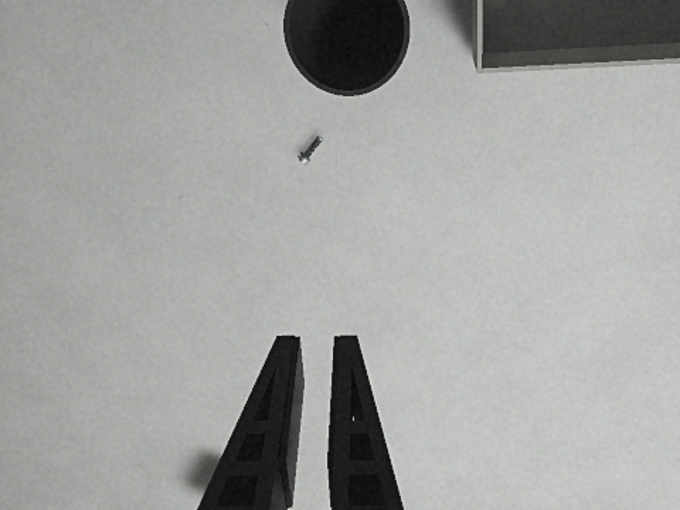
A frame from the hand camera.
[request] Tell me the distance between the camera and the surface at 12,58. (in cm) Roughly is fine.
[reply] About 45 centimeters
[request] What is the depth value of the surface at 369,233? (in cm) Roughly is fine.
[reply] About 46 centimeters
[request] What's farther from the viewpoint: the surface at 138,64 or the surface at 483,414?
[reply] The surface at 483,414
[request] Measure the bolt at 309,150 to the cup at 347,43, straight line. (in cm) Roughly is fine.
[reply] About 8 centimeters
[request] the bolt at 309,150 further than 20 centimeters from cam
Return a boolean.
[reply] True
